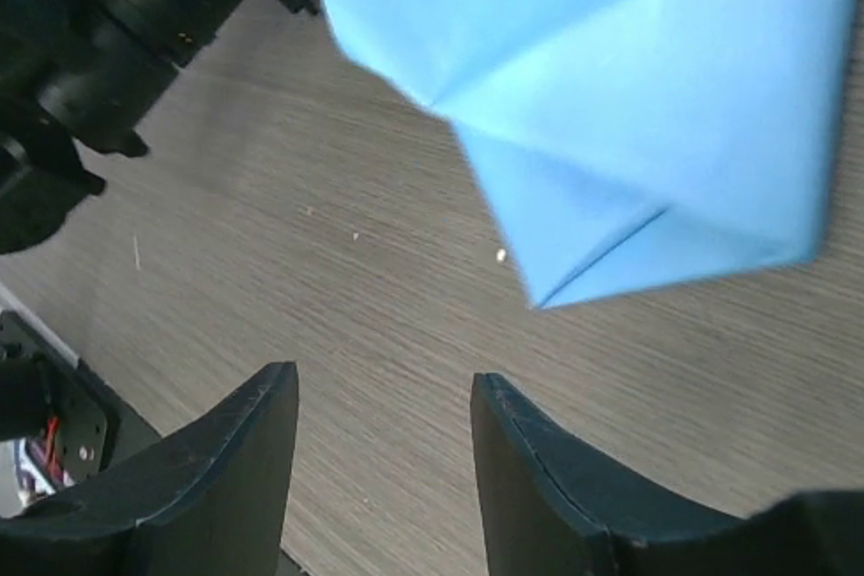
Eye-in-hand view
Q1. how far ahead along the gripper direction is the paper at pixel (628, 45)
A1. approx. 12 cm

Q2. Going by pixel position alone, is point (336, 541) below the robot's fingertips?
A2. yes

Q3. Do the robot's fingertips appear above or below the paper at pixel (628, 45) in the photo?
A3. below

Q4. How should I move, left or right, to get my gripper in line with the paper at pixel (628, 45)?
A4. right

